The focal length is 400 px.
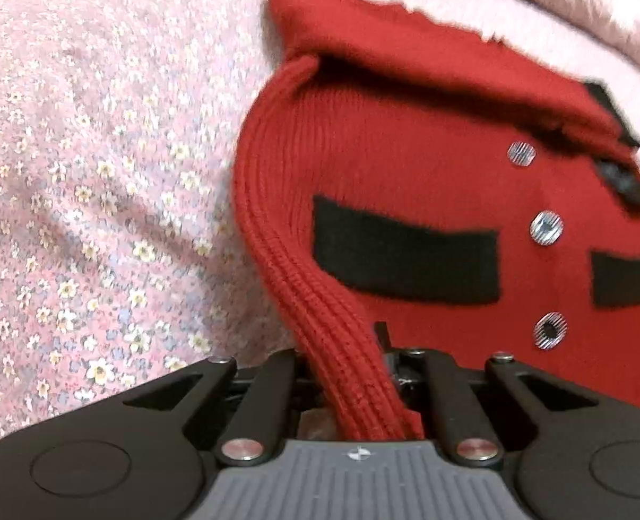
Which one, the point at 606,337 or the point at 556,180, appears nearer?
the point at 606,337

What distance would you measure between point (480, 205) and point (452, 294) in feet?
0.211

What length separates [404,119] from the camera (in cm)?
25.7

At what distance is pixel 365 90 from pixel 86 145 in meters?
0.186

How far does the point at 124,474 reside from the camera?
0.053 metres

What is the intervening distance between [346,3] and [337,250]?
23.5 cm

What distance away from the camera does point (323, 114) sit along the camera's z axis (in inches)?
9.25

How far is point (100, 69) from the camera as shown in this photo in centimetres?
22.4

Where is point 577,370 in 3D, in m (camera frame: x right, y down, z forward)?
(0.160, 0.072, 0.206)

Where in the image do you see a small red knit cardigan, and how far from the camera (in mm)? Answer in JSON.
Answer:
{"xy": [414, 161], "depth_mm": 236}

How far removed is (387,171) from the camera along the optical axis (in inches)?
8.89

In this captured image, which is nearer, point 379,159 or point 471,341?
point 471,341

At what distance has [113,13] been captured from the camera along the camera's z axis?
0.266 meters

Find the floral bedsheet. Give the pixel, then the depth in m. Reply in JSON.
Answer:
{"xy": [69, 171], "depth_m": 0.174}

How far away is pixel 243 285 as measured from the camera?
182mm

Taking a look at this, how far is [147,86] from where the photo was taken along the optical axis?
0.225 meters

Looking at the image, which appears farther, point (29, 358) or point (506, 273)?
point (506, 273)

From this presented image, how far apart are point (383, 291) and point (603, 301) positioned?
7.04 inches

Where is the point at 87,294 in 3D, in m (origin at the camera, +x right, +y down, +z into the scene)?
(-0.108, 0.017, 0.161)
